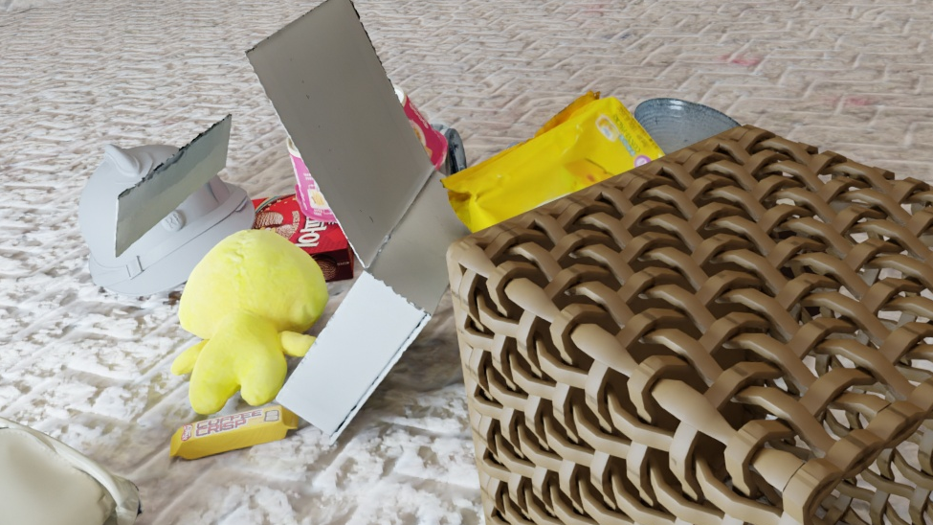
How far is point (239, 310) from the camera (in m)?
0.73
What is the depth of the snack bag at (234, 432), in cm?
68.6
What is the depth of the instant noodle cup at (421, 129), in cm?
95.4
